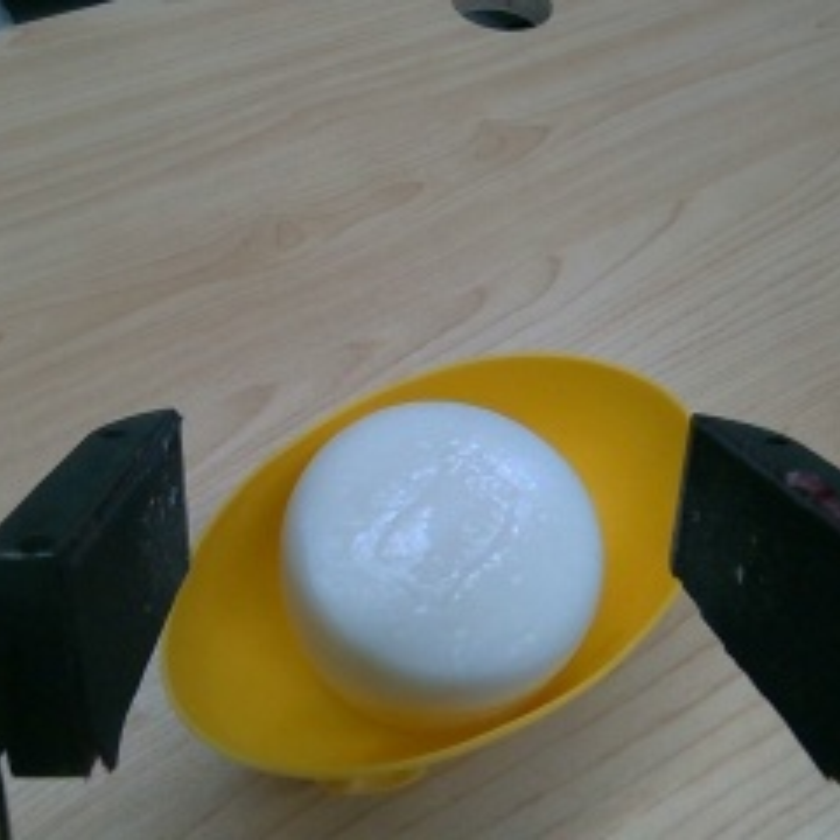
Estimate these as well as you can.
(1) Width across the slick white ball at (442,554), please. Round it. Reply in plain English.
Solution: 6 centimetres, roughly.
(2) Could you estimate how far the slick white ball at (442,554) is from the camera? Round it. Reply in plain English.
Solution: Close to 14 centimetres.
